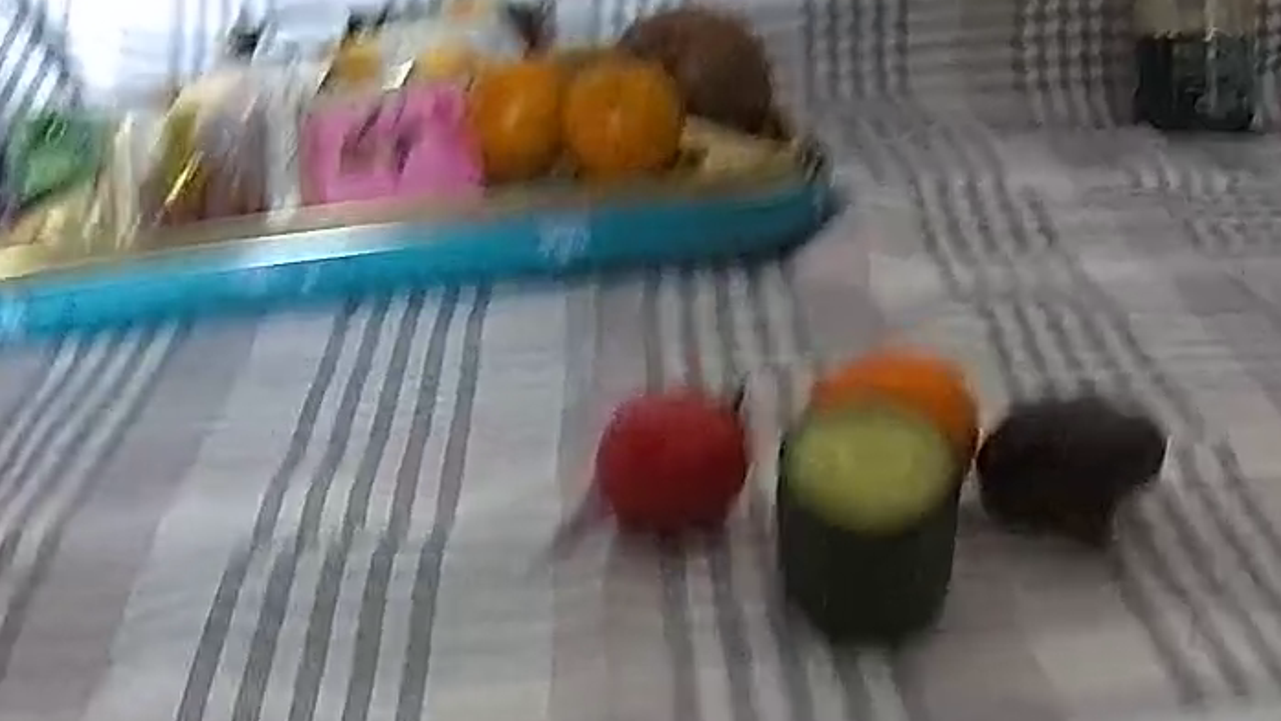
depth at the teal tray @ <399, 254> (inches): 16.9
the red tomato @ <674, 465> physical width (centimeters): 3.5
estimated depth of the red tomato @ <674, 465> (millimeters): 305
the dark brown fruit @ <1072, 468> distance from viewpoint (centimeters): 28.8
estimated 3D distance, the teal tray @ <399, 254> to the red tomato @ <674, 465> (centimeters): 16.3
